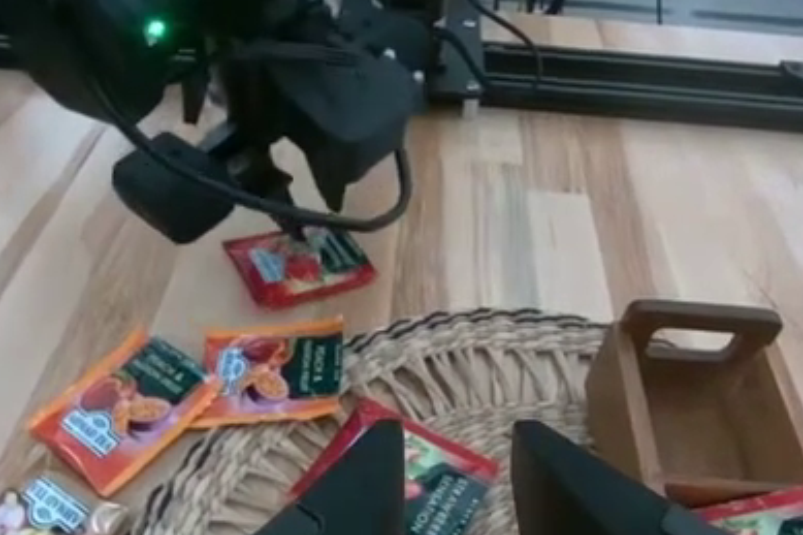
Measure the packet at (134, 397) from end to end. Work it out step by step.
Actual size ~ 7.5 cm
Edges: (69, 463), (180, 352)
Size in the image = sqrt((180 - 69)**2 + (463 - 352)**2) = 157 px
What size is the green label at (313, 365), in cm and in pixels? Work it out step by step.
Actual size ~ 3.0 cm
Edges: (283, 365), (341, 365)
Size in the image = 341 - 283 = 58 px
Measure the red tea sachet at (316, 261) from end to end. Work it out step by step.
Actual size ~ 7.3 cm
Edges: (243, 276), (362, 253)
Size in the image = sqrt((362 - 243)**2 + (276 - 253)**2) = 121 px
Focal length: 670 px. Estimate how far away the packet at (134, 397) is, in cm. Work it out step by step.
Distance from the camera = focal length * actual size / size in the image = 670 * 7.5 / 157 = 32.0 cm
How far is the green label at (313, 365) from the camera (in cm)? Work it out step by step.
Distance from the camera = focal length * actual size / size in the image = 670 * 3.0 / 58 = 34.7 cm
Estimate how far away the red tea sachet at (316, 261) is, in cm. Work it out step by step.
Distance from the camera = focal length * actual size / size in the image = 670 * 7.3 / 121 = 40.4 cm
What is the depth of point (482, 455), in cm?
32.1
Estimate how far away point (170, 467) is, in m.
0.31
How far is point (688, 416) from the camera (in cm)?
33.2
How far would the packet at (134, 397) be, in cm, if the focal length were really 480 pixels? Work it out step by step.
Distance from the camera = focal length * actual size / size in the image = 480 * 7.5 / 157 = 22.9 cm
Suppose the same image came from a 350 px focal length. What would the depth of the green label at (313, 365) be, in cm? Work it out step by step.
Distance from the camera = focal length * actual size / size in the image = 350 * 3.0 / 58 = 18.1 cm
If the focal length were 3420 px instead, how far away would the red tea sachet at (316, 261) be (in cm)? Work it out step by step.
Distance from the camera = focal length * actual size / size in the image = 3420 * 7.3 / 121 = 206.3 cm
